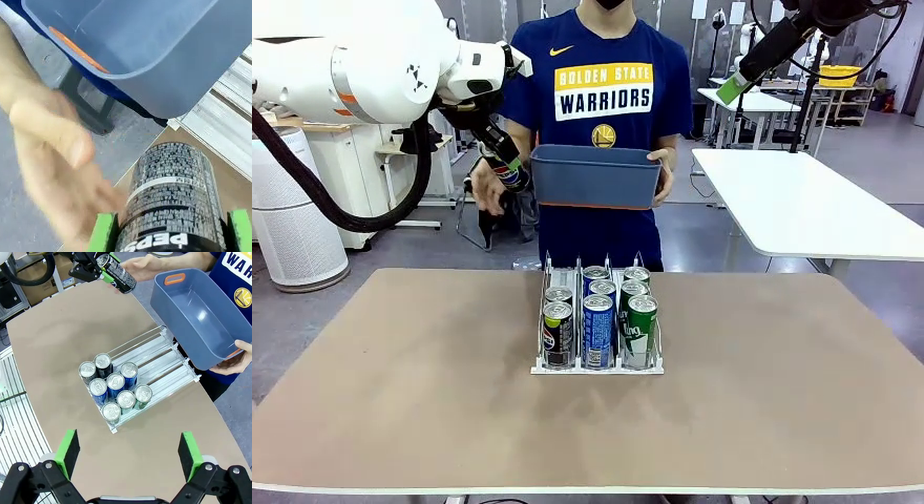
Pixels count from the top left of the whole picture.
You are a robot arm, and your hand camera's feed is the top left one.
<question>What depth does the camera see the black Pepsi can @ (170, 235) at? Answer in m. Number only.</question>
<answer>0.111</answer>
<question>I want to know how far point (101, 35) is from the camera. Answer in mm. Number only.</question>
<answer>385</answer>
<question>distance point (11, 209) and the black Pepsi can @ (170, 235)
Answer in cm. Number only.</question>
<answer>178.2</answer>
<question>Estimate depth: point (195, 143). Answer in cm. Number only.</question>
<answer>52.8</answer>
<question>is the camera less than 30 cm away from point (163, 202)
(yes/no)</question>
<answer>yes</answer>
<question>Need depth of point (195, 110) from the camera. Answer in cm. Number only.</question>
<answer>53.7</answer>
